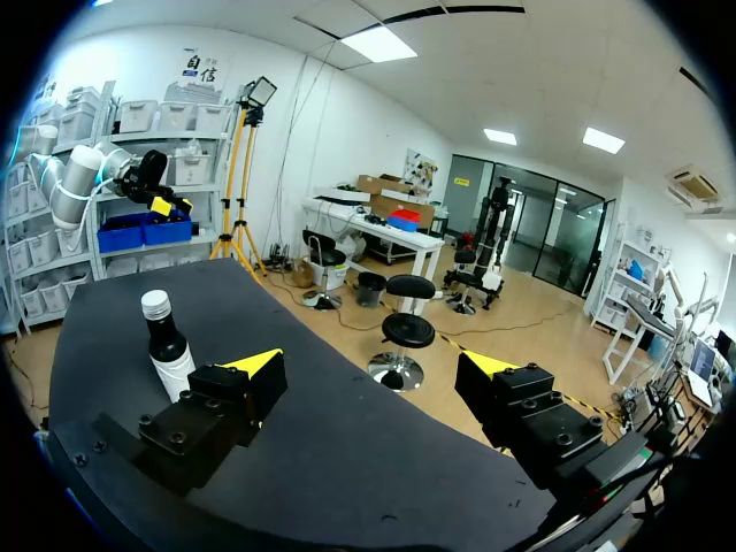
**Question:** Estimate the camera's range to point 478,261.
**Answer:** Approximately 111.5 inches.

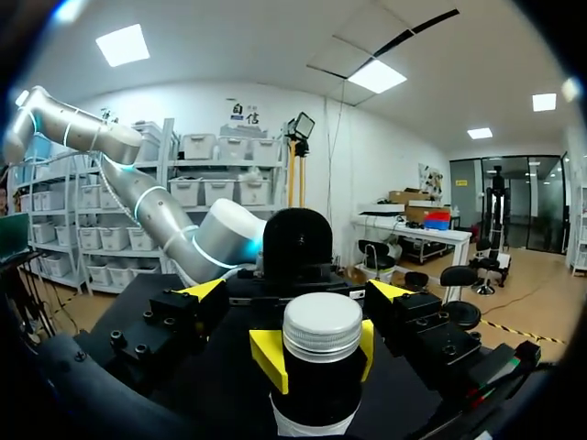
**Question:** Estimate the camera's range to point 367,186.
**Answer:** Approximately 111.8 inches.

